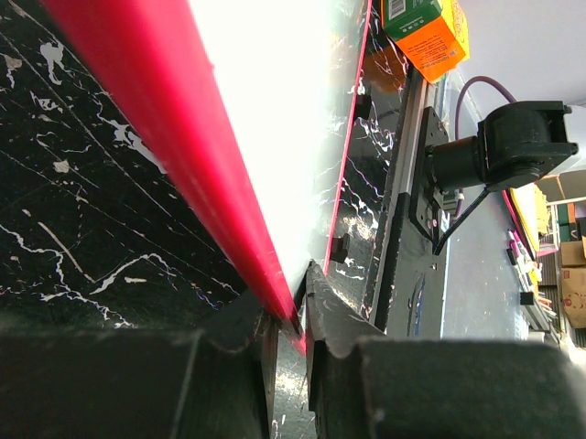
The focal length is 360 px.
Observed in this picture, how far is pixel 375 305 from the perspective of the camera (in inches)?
13.91

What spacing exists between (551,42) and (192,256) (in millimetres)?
708

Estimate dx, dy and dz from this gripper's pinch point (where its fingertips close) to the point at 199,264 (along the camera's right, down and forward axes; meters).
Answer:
(-0.055, 0.006, 0.063)

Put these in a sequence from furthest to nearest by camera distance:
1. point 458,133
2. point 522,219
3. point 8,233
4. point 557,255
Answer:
point 557,255, point 522,219, point 458,133, point 8,233

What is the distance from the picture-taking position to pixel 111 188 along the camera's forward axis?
18.1 cm

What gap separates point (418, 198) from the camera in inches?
16.57

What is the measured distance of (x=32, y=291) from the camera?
5.95 inches

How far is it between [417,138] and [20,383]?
0.479 meters

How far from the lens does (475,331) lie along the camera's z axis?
0.532m

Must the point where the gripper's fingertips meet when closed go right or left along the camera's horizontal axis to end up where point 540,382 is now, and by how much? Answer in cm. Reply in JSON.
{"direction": "right", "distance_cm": 2.4}

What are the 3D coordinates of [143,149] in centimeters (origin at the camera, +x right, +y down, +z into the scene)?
(-8.4, -4.1, 19.7)

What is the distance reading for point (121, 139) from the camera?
7.43 inches

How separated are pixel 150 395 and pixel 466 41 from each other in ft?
1.842

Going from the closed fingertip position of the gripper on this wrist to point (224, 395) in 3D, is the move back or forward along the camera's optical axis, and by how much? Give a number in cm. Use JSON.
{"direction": "back", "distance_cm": 9.7}

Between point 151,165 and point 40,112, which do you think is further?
point 151,165

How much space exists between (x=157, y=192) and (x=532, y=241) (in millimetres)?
876

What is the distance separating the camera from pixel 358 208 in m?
0.352

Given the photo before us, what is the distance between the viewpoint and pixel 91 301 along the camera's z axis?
0.167 meters

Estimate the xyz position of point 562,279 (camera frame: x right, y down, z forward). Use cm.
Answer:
(217.4, 45.9, 285.9)

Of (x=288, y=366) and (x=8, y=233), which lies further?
(x=288, y=366)

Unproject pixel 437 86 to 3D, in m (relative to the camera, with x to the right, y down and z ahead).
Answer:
(0.221, -0.211, 0.548)

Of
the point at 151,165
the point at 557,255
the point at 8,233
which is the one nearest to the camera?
the point at 8,233

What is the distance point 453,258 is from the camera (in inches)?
20.17

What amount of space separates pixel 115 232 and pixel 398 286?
0.960ft

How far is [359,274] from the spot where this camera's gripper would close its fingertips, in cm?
20.0

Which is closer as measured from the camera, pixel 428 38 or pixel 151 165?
pixel 151 165

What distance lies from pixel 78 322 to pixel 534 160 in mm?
423
